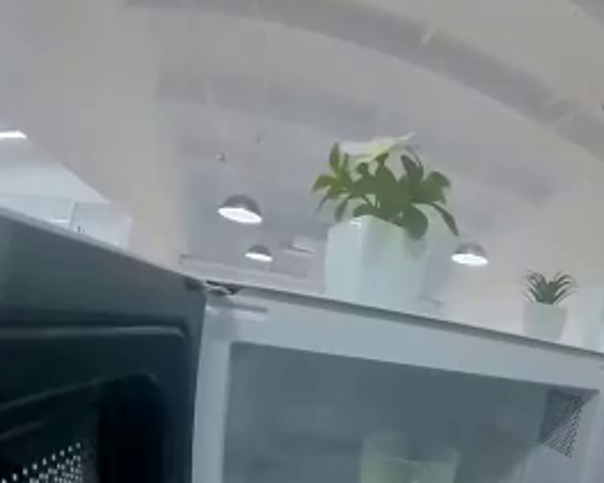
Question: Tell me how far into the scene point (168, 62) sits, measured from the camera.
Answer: Approx. 396.0 centimetres.

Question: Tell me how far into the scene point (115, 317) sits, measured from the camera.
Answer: Approx. 10.5 centimetres.

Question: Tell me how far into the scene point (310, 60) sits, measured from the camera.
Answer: Approx. 364.9 centimetres.

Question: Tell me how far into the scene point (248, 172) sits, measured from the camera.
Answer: Approx. 536.5 centimetres.

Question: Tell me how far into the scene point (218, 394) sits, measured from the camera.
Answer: Approx. 18.5 centimetres.

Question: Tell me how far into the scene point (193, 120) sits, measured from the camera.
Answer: Approx. 466.3 centimetres.

